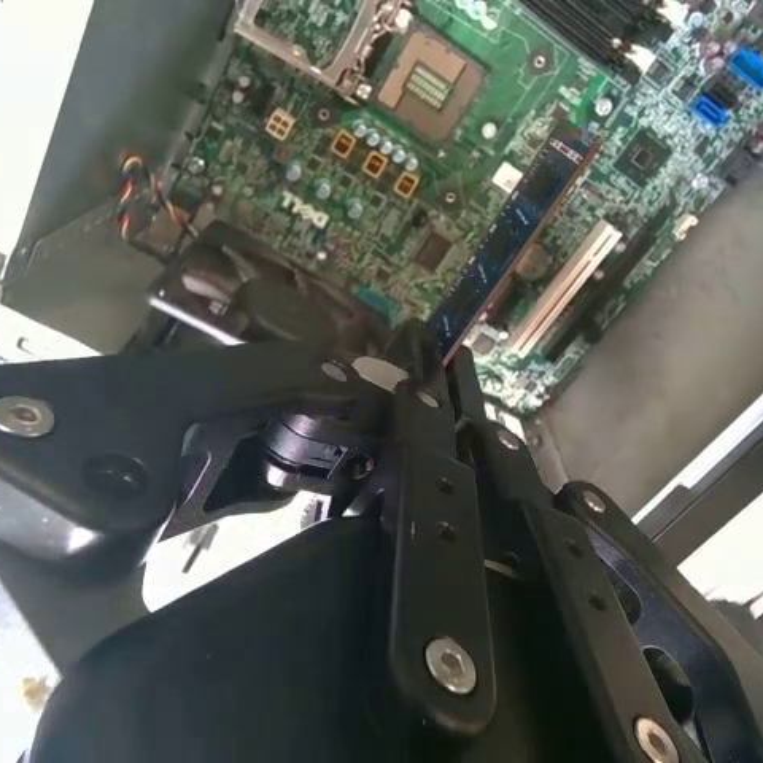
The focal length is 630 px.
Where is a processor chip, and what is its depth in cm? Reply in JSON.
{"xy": [429, 88], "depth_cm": 30.2}
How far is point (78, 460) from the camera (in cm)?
7.0
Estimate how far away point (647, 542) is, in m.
0.111
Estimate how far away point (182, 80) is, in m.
0.276
